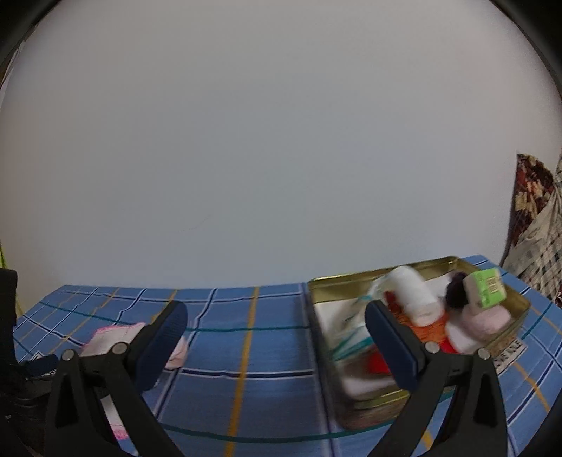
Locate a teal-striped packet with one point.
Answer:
[351, 334]

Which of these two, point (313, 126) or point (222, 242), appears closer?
point (313, 126)

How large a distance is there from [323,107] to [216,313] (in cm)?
36.0

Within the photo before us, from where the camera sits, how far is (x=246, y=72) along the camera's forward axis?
0.893 ft

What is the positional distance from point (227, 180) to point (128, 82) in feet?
1.010

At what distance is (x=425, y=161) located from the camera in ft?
1.037

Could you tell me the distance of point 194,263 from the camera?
36.9 cm

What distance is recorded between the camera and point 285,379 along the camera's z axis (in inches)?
7.19

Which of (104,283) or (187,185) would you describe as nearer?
(187,185)

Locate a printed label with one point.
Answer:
(511, 355)

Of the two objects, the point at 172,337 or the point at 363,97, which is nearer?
the point at 172,337

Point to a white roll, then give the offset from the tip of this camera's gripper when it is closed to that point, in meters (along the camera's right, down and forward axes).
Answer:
(416, 295), offset (0.130, 0.016, 0.035)

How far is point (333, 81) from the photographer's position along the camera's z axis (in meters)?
0.276

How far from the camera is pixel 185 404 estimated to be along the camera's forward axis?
14.6cm

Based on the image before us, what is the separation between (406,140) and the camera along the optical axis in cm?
30.5

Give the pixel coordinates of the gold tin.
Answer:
(374, 412)

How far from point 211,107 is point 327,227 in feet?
0.915

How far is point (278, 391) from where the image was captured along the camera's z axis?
168 millimetres

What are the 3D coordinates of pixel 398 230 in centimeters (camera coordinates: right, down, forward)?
(22.9, -1.7, 35.7)

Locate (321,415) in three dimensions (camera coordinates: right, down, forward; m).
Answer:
(0.040, 0.150, 0.136)

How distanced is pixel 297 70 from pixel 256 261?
0.334 metres

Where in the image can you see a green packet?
(487, 287)
